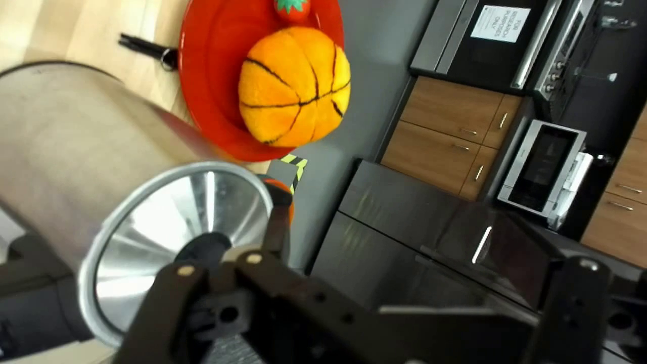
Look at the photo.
- Does the width of the orange plush pumpkin exceed 20 cm?
A: Yes
B: No
- B
- Depth check: which is nearer the camera, the orange plush pumpkin or the steel kettle?
A: the steel kettle
B: the orange plush pumpkin
- A
- i need the depth for the red plate
A: 40.9 cm
B: 20.0 cm
C: 83.7 cm
D: 171.3 cm
- A
